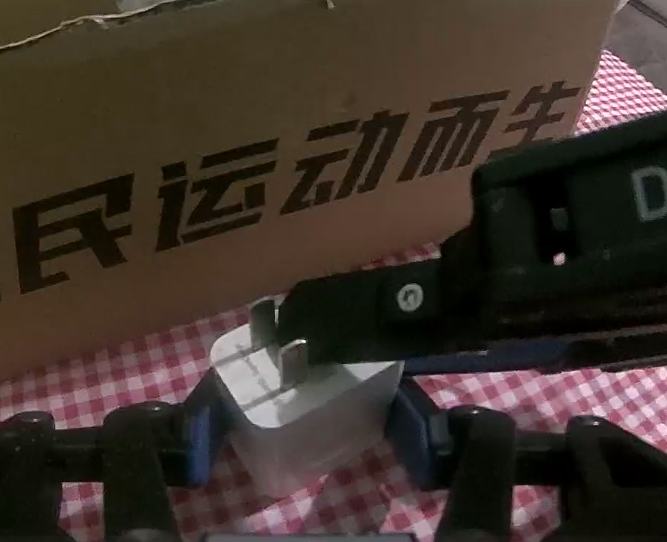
quick check: the spot at pixel [43, 138] or the spot at pixel [77, 417] closer to cam?
A) the spot at pixel [77, 417] B) the spot at pixel [43, 138]
B) the spot at pixel [43, 138]
The spot at pixel [216, 314] or the spot at pixel [300, 76]: which one is farther away from the camera?
A) the spot at pixel [216, 314] B) the spot at pixel [300, 76]
A) the spot at pixel [216, 314]
How far from the camera would you say the spot at pixel [390, 402] is?
A) 133 millimeters B) 92 millimeters
A) 133 millimeters
depth from camera for the spot at pixel [367, 510]
A) 47 millimeters B) 83 millimeters C) 145 millimeters
C) 145 millimeters
Checking: how far is the spot at pixel [128, 247] from my camera right now?
A) 67 millimeters B) 14 millimeters C) 148 millimeters D) 31 millimeters
C) 148 millimeters
How distant is the spot at pixel [128, 247] from the spot at pixel [43, 138]?
A) 44 millimeters B) 77 millimeters
A) 44 millimeters
What's the length of the vector from the spot at pixel [367, 510] to the spot at pixel [390, 402]?
A) 72 millimeters B) 37 millimeters
B) 37 millimeters
